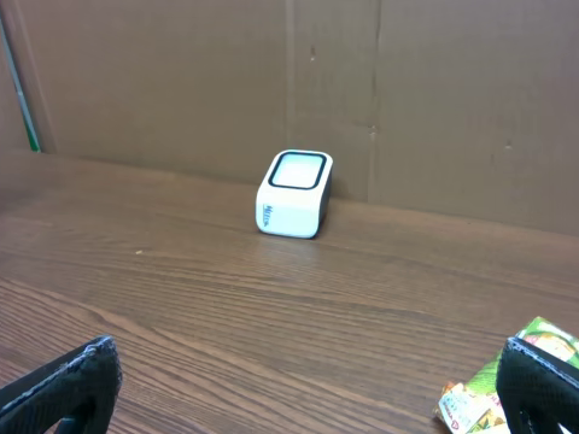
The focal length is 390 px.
What's the distance from my viewpoint to the green pouch at 554,335? Roughly is fine.
about 29 cm
Work out how far the spot at pixel 358,206 is from the camera's viewpoint. Roughly is fine.
about 64 cm
What's the range from the camera to the spot at pixel 356,267? Roughly is fine.
about 47 cm
Say which is more distant from the camera: the spot at pixel 513,130 or the spot at pixel 258,80.
the spot at pixel 258,80
Is the spot at pixel 282,182 more in the foreground than the spot at pixel 80,33? (yes/no)
yes
Give me the range from the camera to the spot at pixel 235,136. Roughly is fine.
about 72 cm
Distance, the spot at pixel 282,182 to the green pouch at 554,335? Roughly is fine.
about 36 cm
how far is it the spot at pixel 356,267 to the spot at pixel 235,136
Roughly is fine.
about 37 cm
